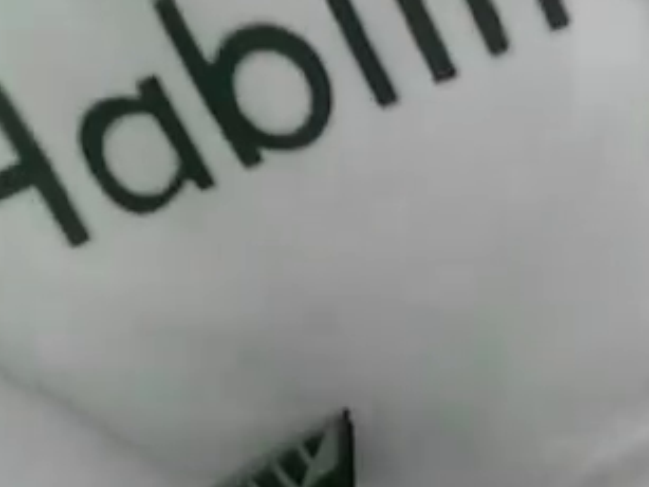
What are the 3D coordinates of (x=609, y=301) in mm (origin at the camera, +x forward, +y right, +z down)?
(124, 38, 8)

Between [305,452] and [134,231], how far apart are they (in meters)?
0.037

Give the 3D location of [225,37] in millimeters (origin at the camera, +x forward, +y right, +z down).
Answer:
(119, -12, -25)

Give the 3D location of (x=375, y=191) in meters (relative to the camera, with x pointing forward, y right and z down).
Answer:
(0.123, 0.007, -0.007)

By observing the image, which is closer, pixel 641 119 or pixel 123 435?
pixel 641 119

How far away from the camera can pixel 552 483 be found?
133mm

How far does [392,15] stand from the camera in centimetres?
11.6

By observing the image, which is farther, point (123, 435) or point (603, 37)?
point (123, 435)

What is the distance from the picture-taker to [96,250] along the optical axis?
0.130 m

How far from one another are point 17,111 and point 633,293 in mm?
82

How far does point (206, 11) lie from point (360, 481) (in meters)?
0.067

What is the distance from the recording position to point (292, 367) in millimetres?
132

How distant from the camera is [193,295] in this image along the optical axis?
13.0 cm

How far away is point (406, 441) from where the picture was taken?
133 millimetres

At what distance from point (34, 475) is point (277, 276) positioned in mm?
47

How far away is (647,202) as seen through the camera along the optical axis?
0.390 ft

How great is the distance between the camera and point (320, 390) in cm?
13.3

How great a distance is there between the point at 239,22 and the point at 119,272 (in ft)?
0.122

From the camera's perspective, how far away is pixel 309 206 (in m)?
0.125

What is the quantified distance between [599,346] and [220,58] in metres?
0.062
